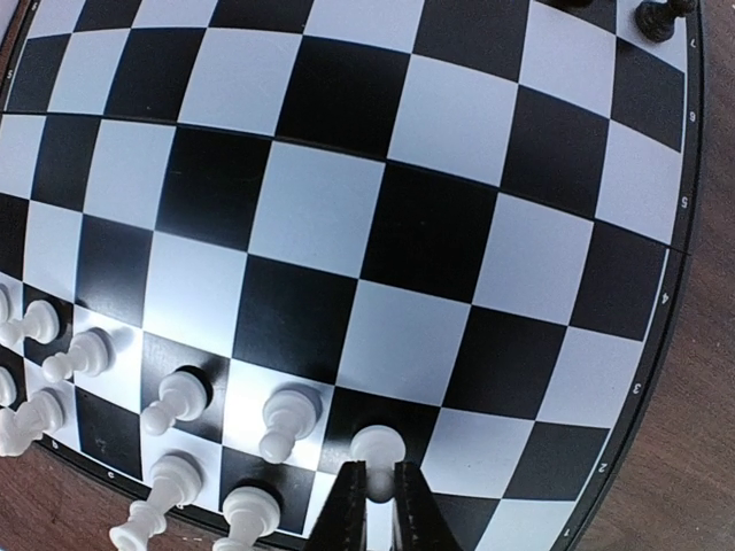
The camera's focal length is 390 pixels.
So how far is the surface at (213,442) from the surface at (494,339)? [inches] A rough figure will do. Answer: 4 in.
Distance of the surface at (213,442) from the lens? [inches] A rough figure will do. Answer: 4 in.
Give me the depth of the surface at (67,403). [inches] A rough figure will do. Answer: 4 in.
Looking at this photo, what's the depth of the surface at (613,370)? [inches] A rough figure will do. Answer: 4 in.
Quick one: depth of the surface at (494,339)? [inches] A rough figure will do. Answer: 4 in.
